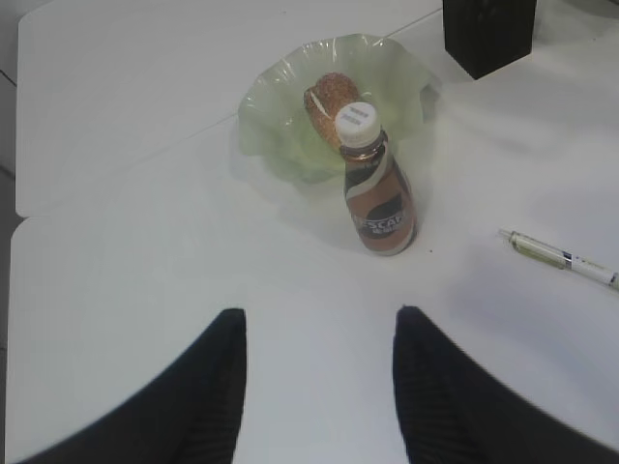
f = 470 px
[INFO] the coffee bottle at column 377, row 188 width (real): 2 in
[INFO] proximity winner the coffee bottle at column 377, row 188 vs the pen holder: The coffee bottle
